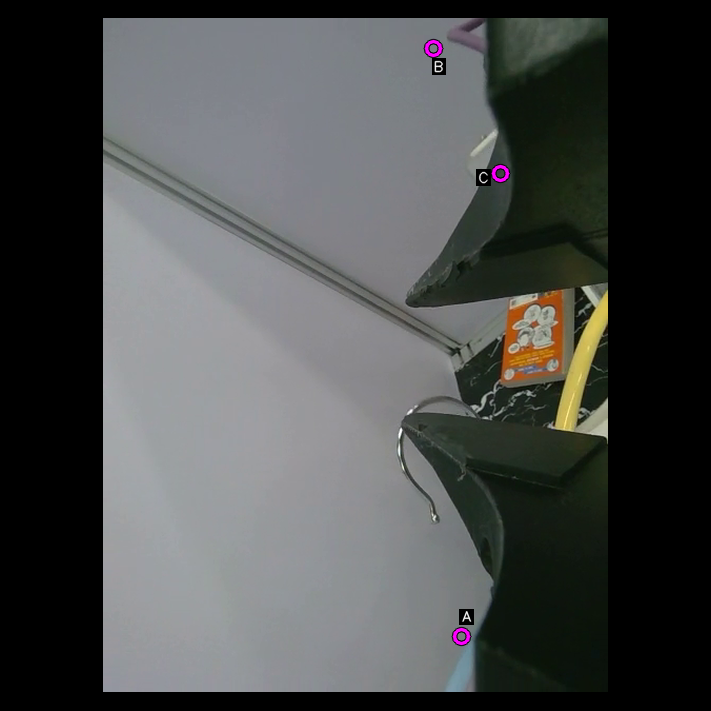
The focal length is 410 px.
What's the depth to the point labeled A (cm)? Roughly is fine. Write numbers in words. Fifty-one centimetres
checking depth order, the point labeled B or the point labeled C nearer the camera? The point labeled C
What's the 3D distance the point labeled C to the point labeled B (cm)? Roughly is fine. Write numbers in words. Sixty-eight centimetres
